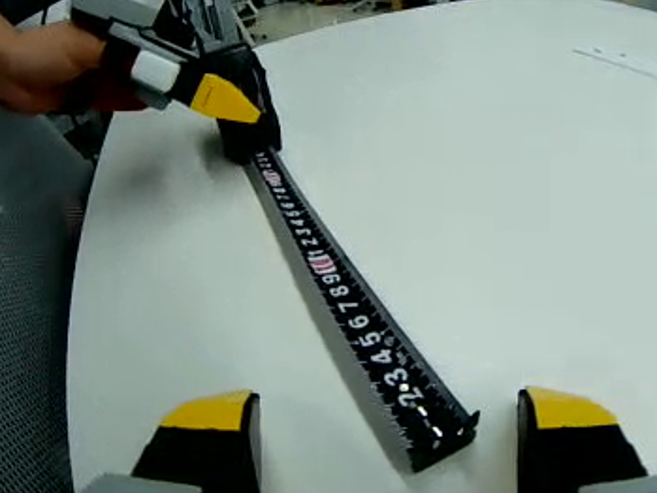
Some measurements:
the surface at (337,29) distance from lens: 64.9 cm
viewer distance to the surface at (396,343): 14.4 cm
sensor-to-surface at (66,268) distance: 27.4 cm
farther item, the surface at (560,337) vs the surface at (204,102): the surface at (204,102)
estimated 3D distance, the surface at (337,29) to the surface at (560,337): 67.5 cm
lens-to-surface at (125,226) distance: 27.5 cm
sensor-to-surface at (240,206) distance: 26.0 cm
